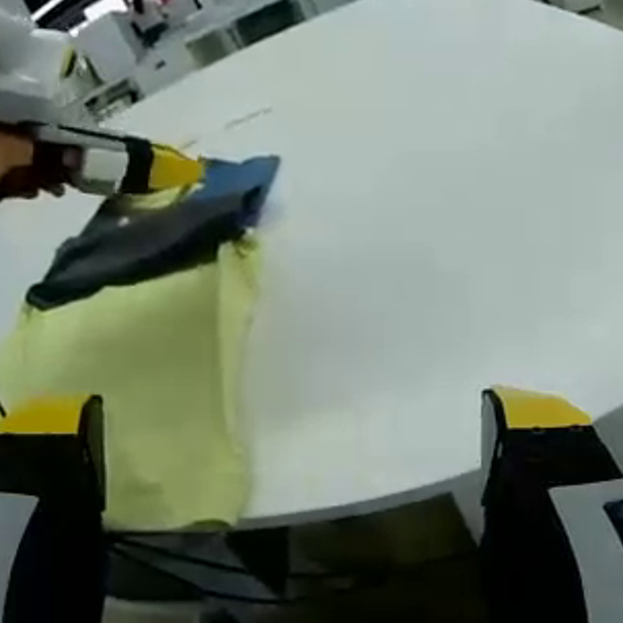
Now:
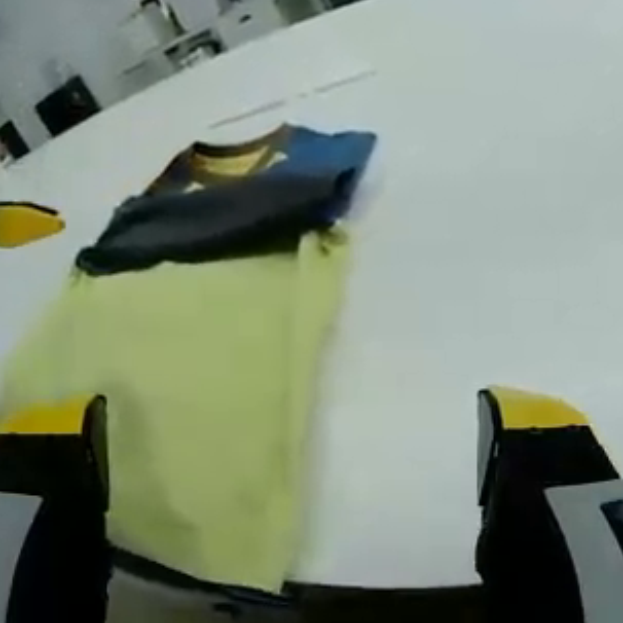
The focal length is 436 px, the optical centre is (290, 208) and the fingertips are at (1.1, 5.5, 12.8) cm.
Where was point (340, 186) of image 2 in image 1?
[247, 202]
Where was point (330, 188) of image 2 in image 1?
[238, 204]
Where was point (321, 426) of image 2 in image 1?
[251, 407]
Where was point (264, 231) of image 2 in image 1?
[187, 247]
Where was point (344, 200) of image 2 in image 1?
[252, 213]
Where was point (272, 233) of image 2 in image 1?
[194, 248]
